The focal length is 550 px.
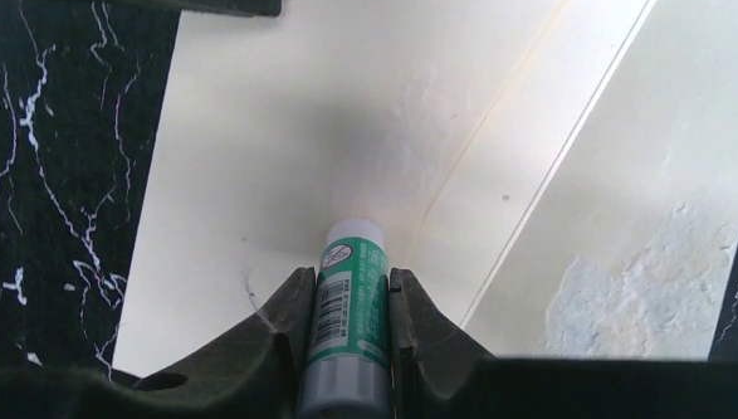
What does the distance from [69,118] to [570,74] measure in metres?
0.144

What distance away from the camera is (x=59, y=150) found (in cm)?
16.9

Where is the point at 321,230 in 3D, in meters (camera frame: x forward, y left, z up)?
(0.171, 0.015, -0.007)

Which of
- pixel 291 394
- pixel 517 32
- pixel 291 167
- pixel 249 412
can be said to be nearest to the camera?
pixel 249 412

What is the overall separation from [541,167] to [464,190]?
0.074 feet

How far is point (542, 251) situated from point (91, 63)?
143 millimetres

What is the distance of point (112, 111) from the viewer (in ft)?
0.528

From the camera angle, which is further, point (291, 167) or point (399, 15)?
point (291, 167)

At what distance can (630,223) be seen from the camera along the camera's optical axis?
0.159 m

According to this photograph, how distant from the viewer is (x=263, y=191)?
0.167 metres

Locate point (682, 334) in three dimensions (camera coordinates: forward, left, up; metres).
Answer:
(0.174, -0.102, -0.041)

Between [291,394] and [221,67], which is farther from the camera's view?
[221,67]

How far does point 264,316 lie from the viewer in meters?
0.105

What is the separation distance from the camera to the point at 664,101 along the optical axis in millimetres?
142

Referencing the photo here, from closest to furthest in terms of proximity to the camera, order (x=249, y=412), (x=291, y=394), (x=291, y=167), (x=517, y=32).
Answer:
(x=249, y=412) < (x=291, y=394) < (x=517, y=32) < (x=291, y=167)

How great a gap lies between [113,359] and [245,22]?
139 mm

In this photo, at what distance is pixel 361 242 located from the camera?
5.96 inches

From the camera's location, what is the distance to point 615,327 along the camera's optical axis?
17.5cm

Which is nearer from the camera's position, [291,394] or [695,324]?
[291,394]

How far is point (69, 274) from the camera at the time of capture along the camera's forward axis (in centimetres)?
19.1

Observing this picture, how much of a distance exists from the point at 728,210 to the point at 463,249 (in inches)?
3.02

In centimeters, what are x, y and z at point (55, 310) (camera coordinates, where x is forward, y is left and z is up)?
(19.9, 11.4, -3.7)

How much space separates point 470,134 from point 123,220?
11.4 cm
